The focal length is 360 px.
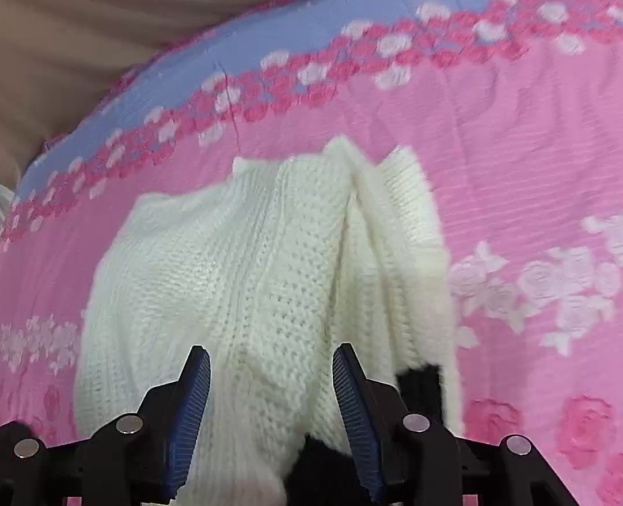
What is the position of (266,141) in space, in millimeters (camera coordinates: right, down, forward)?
(-39, -101, 308)

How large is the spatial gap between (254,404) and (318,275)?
0.208ft

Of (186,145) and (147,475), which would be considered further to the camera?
(186,145)

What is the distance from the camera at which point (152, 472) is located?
0.058 meters

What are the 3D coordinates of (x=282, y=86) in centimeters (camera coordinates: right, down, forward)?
(-2.7, -17.3, 34.1)

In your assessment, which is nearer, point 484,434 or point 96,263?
point 484,434

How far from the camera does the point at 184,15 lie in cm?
50.8

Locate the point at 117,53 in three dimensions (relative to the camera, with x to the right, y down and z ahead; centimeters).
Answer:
(-37.9, -41.4, 56.1)

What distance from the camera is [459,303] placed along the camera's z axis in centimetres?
17.9

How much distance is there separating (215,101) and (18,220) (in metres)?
0.516

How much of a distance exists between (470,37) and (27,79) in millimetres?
819

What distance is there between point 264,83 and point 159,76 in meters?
0.263

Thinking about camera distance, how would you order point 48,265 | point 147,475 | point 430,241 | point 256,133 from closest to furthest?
point 147,475
point 430,241
point 256,133
point 48,265

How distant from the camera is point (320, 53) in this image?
34.6 centimetres

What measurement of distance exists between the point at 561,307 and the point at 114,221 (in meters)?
0.410

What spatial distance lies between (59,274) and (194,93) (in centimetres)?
29.2

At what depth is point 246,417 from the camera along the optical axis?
137 millimetres

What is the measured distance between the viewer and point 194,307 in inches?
6.74

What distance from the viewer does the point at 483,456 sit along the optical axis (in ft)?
0.228

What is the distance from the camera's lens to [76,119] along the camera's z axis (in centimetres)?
67.4

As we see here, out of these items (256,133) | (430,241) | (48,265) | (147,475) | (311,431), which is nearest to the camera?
(147,475)

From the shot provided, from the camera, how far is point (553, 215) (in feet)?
0.578

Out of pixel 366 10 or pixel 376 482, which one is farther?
pixel 366 10
